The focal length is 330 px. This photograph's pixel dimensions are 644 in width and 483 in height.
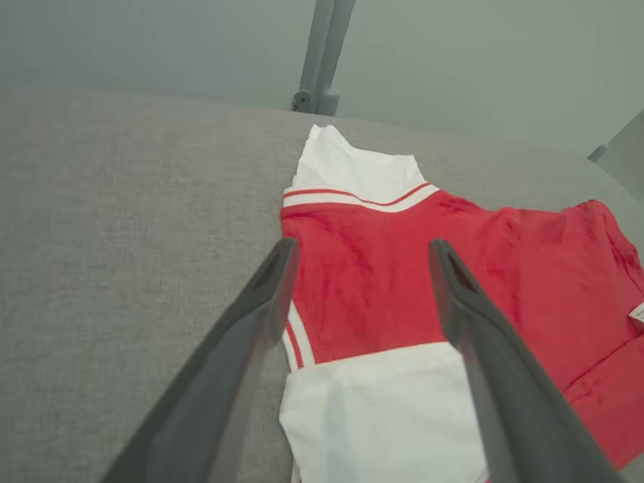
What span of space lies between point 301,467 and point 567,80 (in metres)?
1.003

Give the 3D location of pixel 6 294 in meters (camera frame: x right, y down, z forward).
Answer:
(-0.173, 0.029, 0.189)

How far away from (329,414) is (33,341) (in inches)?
6.30

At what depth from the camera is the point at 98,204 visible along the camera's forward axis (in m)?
0.235

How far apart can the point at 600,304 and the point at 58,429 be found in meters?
0.415

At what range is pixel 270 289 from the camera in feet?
0.289

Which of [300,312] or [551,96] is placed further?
[551,96]

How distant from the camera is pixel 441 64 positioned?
671 millimetres

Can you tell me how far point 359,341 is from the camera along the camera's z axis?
0.702 ft

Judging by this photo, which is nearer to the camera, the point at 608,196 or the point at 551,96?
the point at 608,196

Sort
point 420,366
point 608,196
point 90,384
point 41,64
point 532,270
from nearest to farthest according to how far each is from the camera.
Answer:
point 90,384, point 420,366, point 532,270, point 608,196, point 41,64

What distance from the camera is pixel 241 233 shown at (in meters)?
0.247

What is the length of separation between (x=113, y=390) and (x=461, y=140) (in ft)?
1.503

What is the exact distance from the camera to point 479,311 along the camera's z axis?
7.3cm

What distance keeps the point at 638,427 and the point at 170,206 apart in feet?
1.306

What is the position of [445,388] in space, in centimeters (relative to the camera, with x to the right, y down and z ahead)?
(7.9, 9.4, 20.4)

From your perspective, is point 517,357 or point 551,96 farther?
point 551,96

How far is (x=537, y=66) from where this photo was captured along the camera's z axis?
70.4cm

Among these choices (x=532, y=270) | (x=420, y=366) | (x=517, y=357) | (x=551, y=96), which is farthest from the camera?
(x=551, y=96)

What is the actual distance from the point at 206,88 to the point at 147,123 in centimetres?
37.2

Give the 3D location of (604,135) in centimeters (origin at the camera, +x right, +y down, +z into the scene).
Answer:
(90.0, -33.9, 93.5)

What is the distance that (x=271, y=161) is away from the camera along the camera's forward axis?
1.000 ft

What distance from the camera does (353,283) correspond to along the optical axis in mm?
234
